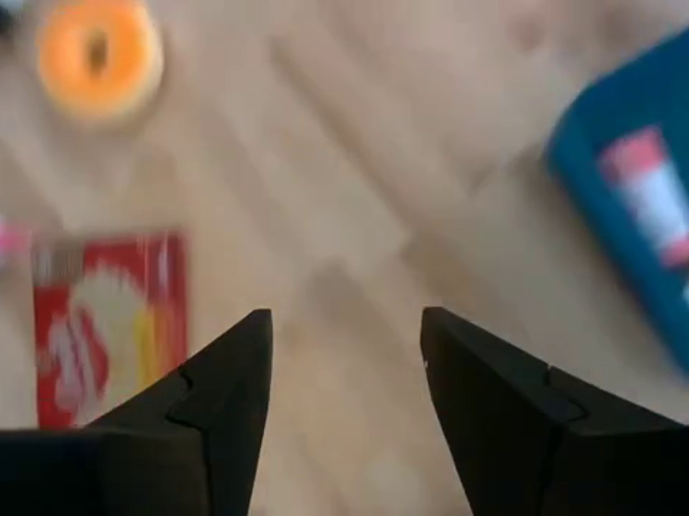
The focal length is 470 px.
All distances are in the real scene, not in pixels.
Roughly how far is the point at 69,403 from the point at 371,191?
0.230 metres

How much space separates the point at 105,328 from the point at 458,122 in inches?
9.84

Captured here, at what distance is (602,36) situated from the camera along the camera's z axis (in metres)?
0.274

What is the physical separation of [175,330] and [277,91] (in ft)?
0.531

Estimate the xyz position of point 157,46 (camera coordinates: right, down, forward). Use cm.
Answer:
(-11.6, -13.1, 27.8)

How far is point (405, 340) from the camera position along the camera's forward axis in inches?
11.14

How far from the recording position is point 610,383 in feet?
0.895

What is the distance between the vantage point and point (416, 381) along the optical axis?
11.11 inches

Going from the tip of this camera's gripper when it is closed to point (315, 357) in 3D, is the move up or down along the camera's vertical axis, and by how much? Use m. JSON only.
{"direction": "down", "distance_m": 0.043}

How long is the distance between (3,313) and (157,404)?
320 mm

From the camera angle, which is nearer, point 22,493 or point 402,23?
point 22,493

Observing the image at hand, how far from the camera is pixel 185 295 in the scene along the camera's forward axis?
0.289 meters

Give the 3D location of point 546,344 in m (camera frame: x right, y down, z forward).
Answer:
(0.115, 0.050, 0.276)

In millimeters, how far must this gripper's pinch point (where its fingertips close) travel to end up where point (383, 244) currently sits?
178

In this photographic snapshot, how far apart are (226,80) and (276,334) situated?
16.5cm

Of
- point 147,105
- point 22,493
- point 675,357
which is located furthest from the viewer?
point 147,105

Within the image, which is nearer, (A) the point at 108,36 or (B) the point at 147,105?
(A) the point at 108,36

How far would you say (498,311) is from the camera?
0.278 metres

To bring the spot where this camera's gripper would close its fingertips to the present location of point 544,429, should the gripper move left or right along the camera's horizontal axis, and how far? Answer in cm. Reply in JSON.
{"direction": "right", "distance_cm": 2.3}

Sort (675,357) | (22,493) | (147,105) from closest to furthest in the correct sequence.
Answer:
(22,493) < (675,357) < (147,105)

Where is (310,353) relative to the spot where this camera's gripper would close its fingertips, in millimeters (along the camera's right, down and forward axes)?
(-25, 41, 178)

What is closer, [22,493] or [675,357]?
[22,493]

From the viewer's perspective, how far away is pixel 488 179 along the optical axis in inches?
11.00

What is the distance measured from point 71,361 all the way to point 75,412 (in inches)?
1.24

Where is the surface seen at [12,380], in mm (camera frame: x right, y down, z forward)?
(-228, 84, 304)

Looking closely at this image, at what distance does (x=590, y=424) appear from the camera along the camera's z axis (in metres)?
0.059

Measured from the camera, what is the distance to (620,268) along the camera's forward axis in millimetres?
266
